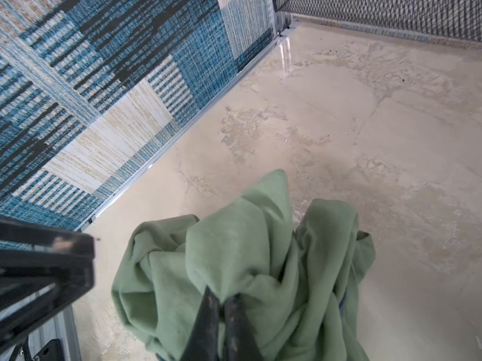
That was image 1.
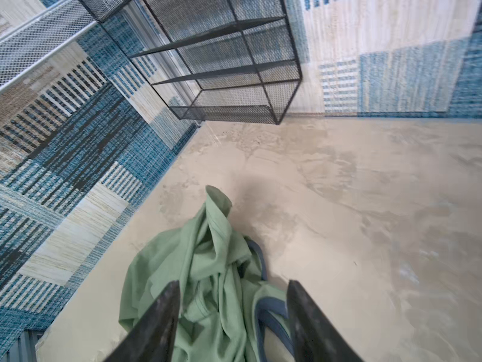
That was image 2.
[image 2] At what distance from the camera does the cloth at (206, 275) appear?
11.2 inches.
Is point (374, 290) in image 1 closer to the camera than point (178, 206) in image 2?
Yes.
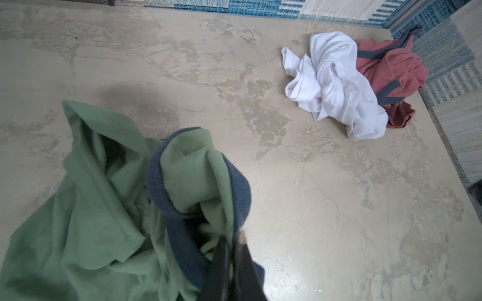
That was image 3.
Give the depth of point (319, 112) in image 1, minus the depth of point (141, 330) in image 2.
11.6 inches.
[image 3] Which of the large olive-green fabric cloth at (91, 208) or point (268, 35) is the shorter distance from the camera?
The large olive-green fabric cloth at (91, 208).
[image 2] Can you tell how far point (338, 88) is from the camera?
16.5 inches.
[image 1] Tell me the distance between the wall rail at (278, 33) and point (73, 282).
23.9 inches.
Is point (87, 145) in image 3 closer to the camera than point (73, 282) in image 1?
No.
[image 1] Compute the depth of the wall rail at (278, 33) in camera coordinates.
20.4 inches.
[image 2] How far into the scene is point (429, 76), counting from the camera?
13.0 inches.
